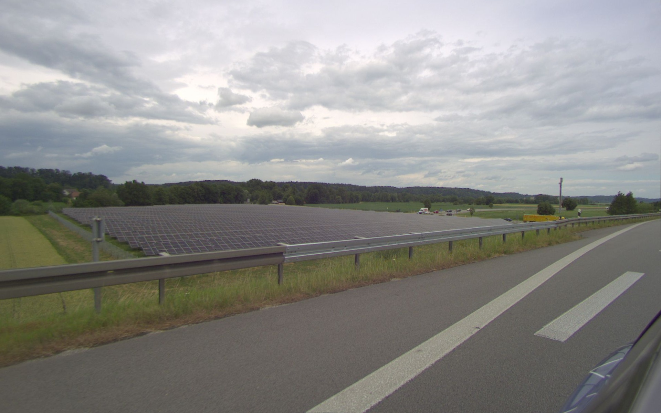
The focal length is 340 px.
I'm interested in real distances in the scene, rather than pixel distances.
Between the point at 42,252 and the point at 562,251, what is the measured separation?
69380 mm

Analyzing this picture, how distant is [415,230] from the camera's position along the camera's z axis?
344 inches

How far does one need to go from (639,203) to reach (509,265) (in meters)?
88.2

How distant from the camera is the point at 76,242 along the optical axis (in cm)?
7093

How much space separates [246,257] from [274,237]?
22.8ft

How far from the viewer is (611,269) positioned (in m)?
7.81

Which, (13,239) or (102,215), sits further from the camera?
(13,239)

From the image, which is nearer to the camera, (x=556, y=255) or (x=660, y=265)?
(x=660, y=265)

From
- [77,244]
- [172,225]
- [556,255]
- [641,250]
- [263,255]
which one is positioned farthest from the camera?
[172,225]

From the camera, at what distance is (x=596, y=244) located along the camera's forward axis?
42.0 feet

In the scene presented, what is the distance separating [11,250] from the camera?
5713 centimetres

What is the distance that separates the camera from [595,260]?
913 centimetres

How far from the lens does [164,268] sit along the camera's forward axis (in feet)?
157

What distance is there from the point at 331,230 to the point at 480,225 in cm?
6418

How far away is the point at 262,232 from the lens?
72738 mm

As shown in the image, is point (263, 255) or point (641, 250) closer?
point (641, 250)

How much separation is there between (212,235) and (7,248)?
1303 inches

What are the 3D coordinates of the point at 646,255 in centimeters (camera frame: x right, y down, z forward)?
(945, 151, 1008)

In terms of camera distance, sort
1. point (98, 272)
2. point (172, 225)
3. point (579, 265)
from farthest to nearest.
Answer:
point (172, 225) → point (98, 272) → point (579, 265)

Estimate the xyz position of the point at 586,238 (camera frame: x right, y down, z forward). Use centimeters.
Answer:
(1133, 151, 1485)

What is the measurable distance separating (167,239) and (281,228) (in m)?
24.8

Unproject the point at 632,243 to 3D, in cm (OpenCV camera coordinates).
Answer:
(1190, 153, 1325)

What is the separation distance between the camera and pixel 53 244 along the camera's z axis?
2637 inches
